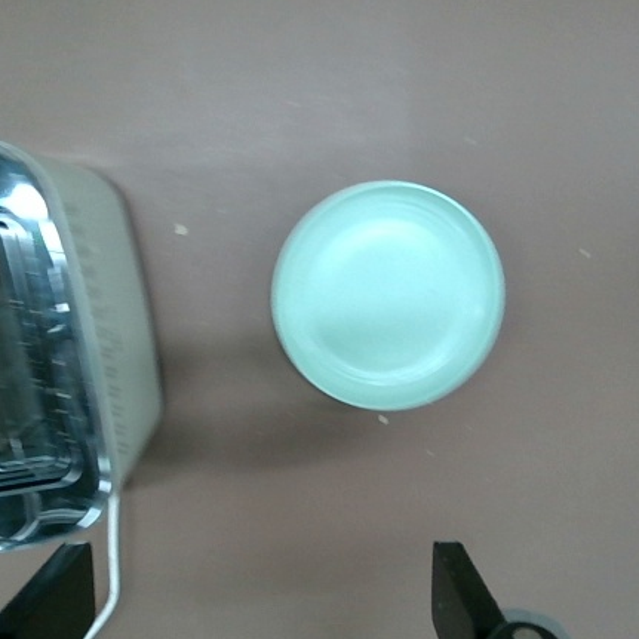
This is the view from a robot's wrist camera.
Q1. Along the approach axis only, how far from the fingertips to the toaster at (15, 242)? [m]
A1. About 0.17 metres.

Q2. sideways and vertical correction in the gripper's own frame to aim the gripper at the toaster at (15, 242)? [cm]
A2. Left: 15 centimetres and up: 10 centimetres.

